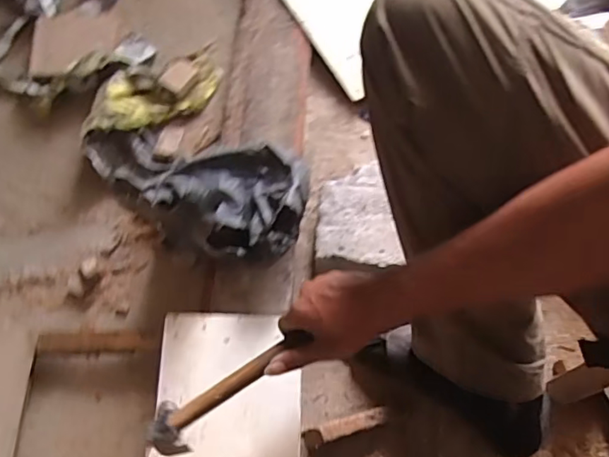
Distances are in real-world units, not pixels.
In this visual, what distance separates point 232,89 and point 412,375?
490mm

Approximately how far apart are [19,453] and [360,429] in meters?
0.432

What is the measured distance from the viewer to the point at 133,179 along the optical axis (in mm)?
826

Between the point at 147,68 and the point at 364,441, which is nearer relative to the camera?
the point at 364,441

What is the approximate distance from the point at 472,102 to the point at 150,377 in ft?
1.715

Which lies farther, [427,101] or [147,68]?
[147,68]

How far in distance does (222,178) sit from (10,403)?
0.382 metres

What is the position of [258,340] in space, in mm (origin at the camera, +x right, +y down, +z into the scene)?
(-56, 139, 681)

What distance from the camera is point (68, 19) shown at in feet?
3.100

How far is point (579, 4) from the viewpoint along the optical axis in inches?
30.33

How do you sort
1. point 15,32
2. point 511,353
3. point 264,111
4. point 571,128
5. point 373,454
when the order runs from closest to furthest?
point 571,128
point 511,353
point 373,454
point 264,111
point 15,32

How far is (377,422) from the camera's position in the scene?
0.664 metres

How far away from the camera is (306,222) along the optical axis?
2.655 ft

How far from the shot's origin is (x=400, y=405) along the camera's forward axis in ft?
2.225

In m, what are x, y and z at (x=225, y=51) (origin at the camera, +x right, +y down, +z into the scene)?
(-0.124, -0.274, 0.927)

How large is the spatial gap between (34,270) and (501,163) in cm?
63.6

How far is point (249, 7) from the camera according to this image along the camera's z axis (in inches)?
37.46

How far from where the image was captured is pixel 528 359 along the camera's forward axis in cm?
54.8

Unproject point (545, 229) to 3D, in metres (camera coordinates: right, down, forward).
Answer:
(0.163, 0.003, 0.384)

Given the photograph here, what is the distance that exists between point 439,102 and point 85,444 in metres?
0.588

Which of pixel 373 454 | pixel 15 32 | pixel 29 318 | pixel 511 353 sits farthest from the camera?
pixel 15 32

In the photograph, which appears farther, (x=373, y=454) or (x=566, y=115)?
(x=373, y=454)

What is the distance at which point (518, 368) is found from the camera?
54.9cm
